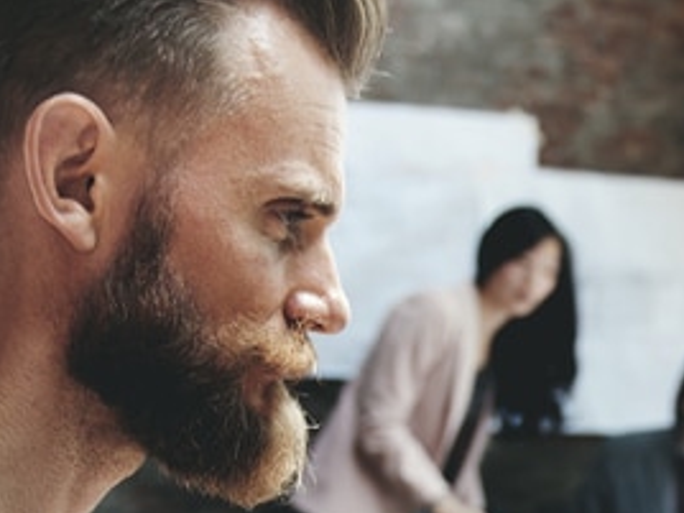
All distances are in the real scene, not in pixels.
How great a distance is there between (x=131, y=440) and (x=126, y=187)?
0.59ft

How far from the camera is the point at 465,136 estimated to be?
440cm

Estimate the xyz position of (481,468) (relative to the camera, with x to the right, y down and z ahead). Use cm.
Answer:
(45, 69, 438)

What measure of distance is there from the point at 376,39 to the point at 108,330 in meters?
0.28

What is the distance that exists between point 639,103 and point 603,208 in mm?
403

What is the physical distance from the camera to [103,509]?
433cm

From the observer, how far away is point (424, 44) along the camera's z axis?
4.43 m

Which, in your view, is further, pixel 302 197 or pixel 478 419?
pixel 478 419

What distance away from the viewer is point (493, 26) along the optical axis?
448cm

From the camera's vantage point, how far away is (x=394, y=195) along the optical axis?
433cm

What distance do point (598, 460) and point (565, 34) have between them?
5.22 feet

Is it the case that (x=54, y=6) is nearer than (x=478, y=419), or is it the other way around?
(x=54, y=6)

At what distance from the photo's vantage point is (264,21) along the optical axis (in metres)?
0.92

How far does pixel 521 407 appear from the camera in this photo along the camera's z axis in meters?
4.28

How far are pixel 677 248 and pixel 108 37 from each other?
387 cm

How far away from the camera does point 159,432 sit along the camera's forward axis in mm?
936

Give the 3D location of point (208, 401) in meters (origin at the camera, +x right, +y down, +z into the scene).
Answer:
(-0.08, 0.10, 0.94)

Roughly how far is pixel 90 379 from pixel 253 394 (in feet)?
0.34

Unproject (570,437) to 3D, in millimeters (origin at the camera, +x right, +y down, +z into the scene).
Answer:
(756, 610, 4451)

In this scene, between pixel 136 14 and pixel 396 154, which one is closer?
pixel 136 14

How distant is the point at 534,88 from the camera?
4.49 meters
